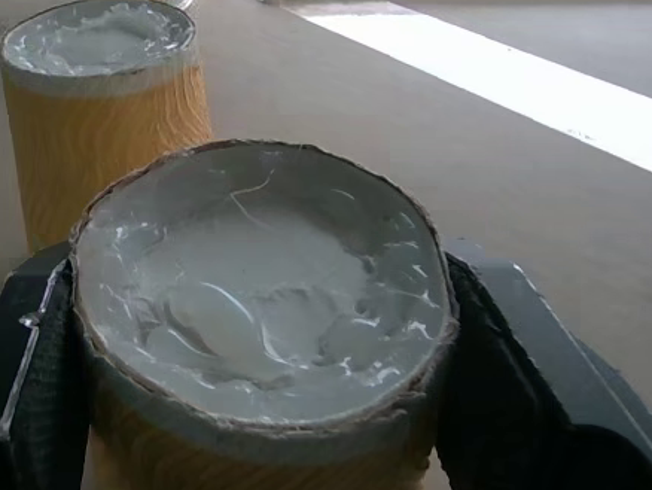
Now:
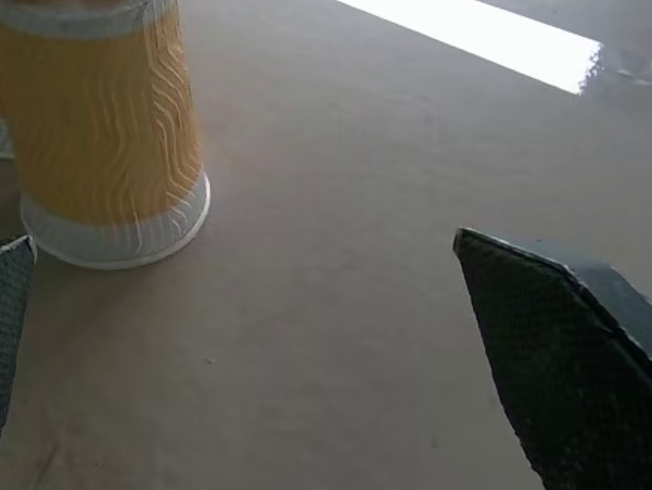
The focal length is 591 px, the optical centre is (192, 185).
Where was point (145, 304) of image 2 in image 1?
out of view
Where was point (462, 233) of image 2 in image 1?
on the gripper
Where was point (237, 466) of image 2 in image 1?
out of view
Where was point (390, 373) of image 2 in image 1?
out of view
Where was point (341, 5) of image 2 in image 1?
[491, 106]
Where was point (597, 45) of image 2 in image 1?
out of view
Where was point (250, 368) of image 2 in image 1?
out of view
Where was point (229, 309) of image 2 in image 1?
out of view
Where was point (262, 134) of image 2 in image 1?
hidden
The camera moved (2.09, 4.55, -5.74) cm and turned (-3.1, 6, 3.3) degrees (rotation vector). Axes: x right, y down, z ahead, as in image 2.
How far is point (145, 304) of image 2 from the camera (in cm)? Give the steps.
In image 1: out of view, so can't triangulate
Estimated depth ≈ 18.3 cm
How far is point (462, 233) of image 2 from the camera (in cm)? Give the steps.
In image 1: it moves with the camera, so can't triangulate
Estimated depth ≈ 9.8 cm
